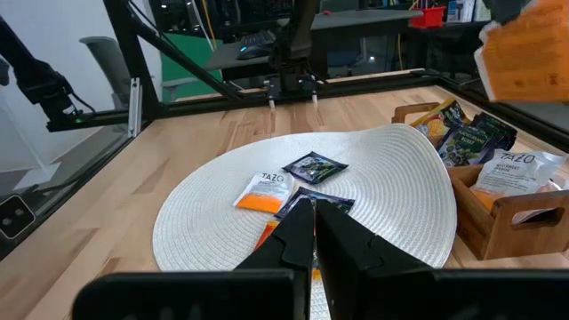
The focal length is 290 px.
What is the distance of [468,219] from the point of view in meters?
0.271

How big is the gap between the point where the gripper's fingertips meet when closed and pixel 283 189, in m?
0.282

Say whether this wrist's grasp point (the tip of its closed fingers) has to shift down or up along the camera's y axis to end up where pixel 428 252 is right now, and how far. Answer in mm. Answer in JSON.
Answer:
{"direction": "down", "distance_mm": 66}

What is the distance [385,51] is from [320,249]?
349.0 cm

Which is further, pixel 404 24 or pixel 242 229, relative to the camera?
pixel 404 24

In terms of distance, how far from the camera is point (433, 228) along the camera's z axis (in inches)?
11.45

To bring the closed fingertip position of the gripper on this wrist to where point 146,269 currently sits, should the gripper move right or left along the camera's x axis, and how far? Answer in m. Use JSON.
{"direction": "left", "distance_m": 0.157}

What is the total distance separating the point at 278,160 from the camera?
467 mm

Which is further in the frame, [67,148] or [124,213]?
[67,148]

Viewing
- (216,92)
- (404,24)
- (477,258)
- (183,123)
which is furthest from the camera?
(404,24)

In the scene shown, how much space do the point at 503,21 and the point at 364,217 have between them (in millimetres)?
214

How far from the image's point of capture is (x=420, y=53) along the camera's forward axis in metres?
2.987

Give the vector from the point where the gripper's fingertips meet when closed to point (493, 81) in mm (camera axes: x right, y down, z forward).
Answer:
(145, -80, 105)

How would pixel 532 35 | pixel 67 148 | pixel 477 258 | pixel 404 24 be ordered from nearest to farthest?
pixel 532 35
pixel 477 258
pixel 404 24
pixel 67 148

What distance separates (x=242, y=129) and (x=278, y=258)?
56.8 centimetres

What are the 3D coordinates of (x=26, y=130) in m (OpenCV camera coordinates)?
(-2.120, -0.261, 2.312)

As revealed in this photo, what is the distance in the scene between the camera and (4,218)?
0.349m

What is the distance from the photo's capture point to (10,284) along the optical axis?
0.301m

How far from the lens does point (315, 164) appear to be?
1.430 feet

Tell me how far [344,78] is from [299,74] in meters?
0.190

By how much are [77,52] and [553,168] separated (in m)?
2.901

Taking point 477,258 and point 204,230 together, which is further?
point 204,230

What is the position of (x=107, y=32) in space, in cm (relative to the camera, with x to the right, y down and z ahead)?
(-158.9, -114.5, 251.2)

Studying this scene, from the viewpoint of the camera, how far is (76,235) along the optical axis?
1.187 ft

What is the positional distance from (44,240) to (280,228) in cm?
42.1

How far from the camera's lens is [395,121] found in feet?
1.456

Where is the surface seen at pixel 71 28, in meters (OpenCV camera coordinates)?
(-1.674, -1.042, 2.208)
